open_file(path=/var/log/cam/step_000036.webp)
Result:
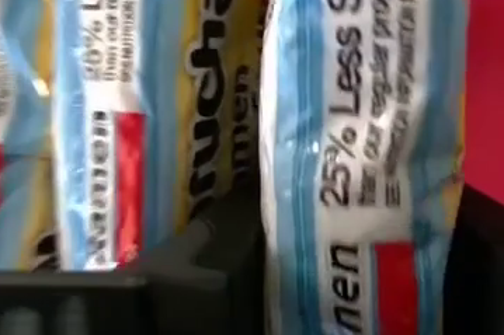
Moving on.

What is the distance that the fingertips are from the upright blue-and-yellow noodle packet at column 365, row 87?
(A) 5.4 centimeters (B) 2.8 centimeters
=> A
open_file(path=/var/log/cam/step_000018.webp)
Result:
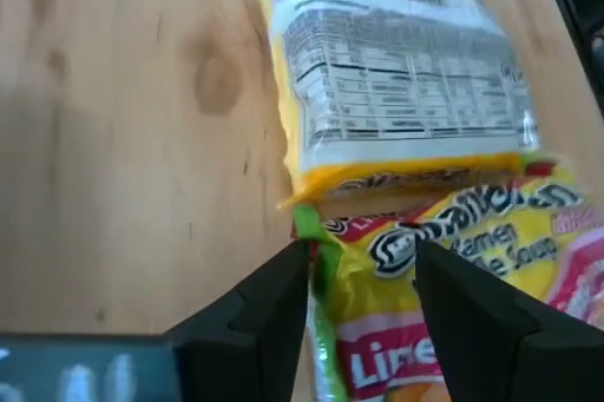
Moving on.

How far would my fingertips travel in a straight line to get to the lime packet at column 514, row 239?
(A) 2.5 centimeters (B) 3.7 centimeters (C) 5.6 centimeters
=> C
